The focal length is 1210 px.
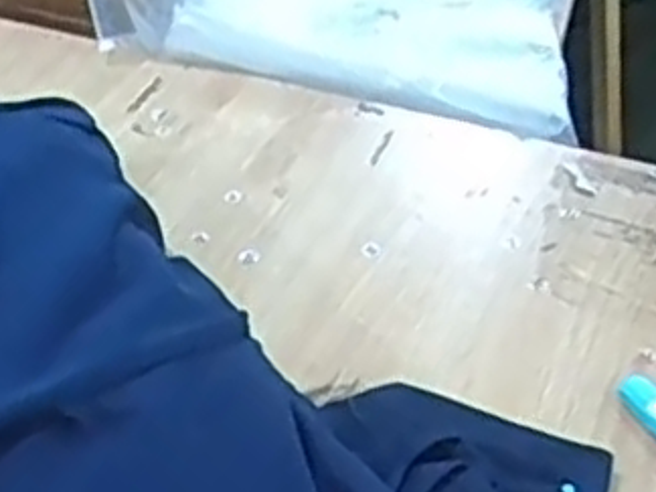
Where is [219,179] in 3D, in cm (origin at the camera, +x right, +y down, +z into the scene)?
(-7.6, -4.7, 83.7)

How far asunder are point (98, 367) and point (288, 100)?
39.6cm

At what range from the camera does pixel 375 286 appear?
0.74 meters

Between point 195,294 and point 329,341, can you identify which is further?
point 329,341

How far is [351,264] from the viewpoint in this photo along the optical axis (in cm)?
76.2

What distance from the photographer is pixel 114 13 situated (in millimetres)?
913

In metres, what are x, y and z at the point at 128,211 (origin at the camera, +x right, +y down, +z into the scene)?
(-0.113, -0.019, 0.677)

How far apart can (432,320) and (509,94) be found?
0.986 feet

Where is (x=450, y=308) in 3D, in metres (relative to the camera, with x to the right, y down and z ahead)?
(0.072, 0.037, 0.729)

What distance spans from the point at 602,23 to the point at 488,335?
834 millimetres

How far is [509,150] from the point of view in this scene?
84.2cm

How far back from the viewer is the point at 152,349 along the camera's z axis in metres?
0.56

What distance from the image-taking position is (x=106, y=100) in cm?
88.9

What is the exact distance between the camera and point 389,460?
0.61 m

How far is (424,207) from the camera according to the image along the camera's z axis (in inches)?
31.73

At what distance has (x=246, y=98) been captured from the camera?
2.948ft

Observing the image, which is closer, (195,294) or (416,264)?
(195,294)

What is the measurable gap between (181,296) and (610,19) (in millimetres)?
978

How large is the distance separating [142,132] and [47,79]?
0.10 metres

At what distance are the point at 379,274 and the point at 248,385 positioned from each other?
19.9cm
